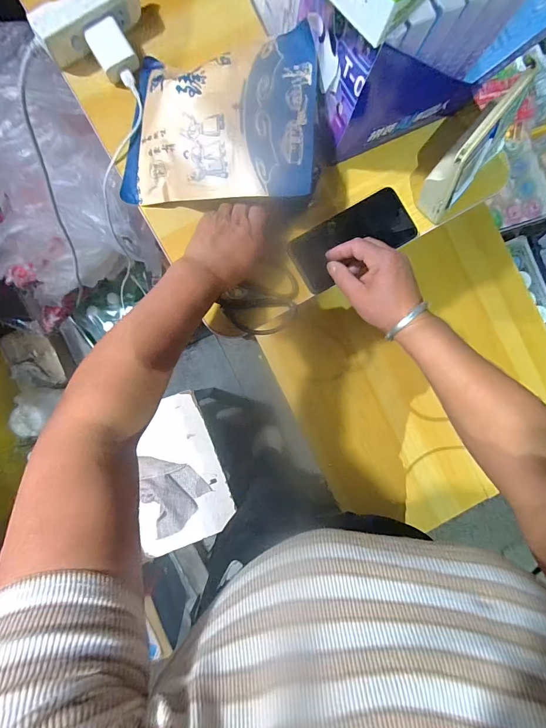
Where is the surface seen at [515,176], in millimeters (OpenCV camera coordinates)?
(808, -624, 1154)

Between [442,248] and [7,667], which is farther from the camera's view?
[442,248]

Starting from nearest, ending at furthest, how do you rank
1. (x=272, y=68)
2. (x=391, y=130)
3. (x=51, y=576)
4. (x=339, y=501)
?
(x=51, y=576)
(x=272, y=68)
(x=391, y=130)
(x=339, y=501)

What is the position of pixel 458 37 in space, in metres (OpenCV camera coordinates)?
(0.176, -0.310, 0.329)

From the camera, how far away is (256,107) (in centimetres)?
36.9

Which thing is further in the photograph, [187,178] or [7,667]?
[187,178]

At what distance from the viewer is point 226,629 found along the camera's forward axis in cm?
18.9

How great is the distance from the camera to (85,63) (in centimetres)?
43.6

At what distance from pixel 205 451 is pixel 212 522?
15.6 cm

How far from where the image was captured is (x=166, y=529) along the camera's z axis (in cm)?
77.4

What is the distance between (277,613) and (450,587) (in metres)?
0.104

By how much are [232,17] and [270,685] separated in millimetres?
679

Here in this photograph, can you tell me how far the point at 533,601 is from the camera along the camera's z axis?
19.8 centimetres

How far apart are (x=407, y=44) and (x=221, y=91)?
0.186 m

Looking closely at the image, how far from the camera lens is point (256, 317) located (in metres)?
0.447

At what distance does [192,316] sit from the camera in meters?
0.336

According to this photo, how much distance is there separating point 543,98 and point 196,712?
185.5cm

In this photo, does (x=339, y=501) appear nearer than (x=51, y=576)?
No

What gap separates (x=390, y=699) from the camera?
0.154 meters

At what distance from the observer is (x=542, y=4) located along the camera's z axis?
38.1cm

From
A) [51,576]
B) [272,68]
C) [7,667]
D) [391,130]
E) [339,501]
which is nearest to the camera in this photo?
[7,667]

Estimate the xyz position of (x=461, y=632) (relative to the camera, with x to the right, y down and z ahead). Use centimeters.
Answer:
(9.8, 14.0, 18.1)

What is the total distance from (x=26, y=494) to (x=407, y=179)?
1.748 ft
